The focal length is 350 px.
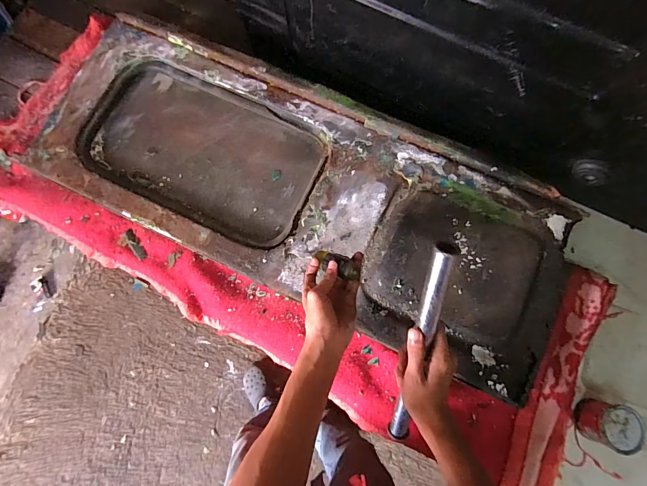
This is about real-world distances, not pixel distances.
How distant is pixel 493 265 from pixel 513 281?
4.2 cm

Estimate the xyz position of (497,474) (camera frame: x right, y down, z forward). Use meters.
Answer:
(0.292, 0.388, 0.588)

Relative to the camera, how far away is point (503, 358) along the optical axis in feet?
1.89

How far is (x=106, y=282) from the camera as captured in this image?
133.6 centimetres

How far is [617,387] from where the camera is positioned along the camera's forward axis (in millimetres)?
627

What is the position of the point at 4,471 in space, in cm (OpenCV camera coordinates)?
(-107.5, 76.8, 118.2)

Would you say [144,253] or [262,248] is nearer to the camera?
[262,248]

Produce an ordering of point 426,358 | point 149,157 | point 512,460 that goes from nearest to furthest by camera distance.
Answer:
point 426,358, point 512,460, point 149,157

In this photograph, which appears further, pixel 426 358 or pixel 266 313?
pixel 266 313

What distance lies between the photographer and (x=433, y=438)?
0.42 m

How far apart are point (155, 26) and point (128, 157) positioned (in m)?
0.28

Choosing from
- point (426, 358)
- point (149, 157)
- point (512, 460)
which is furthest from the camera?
point (149, 157)

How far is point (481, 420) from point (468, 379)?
10.8 cm

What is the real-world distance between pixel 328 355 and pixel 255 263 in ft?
0.78

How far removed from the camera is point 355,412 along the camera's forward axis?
0.63m

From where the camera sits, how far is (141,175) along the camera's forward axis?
66.8 centimetres

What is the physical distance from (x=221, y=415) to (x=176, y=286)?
775 mm

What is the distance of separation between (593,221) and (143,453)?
1467mm

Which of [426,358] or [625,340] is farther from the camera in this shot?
[625,340]

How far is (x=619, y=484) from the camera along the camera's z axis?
60.5cm

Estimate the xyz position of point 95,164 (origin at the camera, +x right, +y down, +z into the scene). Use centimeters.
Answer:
(-43.2, -14.8, 66.4)

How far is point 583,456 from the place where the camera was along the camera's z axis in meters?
0.61

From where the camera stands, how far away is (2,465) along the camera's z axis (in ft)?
3.89
